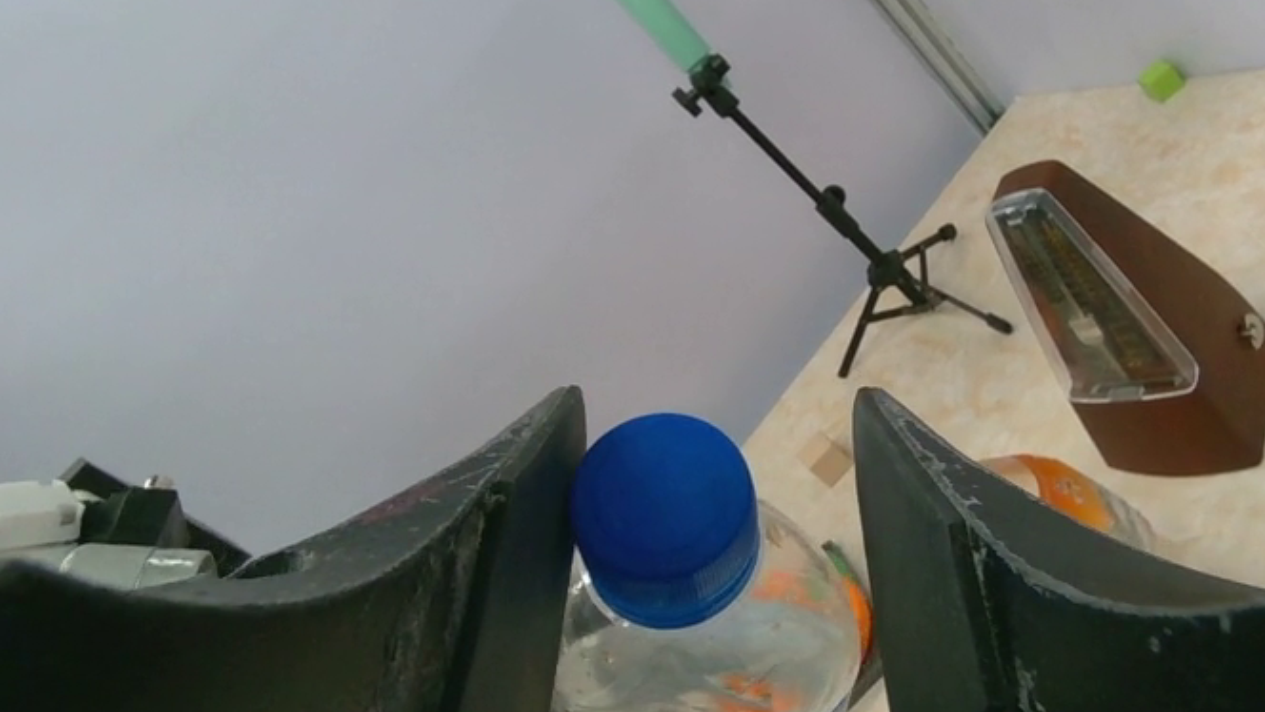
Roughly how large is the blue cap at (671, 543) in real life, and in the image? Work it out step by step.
Actual span ≈ 3.3 cm
Edges: (640, 418), (692, 623)
Span in pixels = √((692 - 640)² + (623 - 418)²) = 211 px
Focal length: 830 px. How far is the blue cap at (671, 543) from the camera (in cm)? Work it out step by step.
Depth = focal length × actual span / span in pixels = 830 × 3.3 / 211 = 13.0 cm
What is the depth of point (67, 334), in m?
0.674
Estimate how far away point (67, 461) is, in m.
0.685
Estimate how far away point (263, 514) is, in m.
0.747
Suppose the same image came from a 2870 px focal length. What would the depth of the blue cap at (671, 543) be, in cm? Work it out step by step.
Depth = focal length × actual span / span in pixels = 2870 × 3.3 / 211 = 44.9 cm
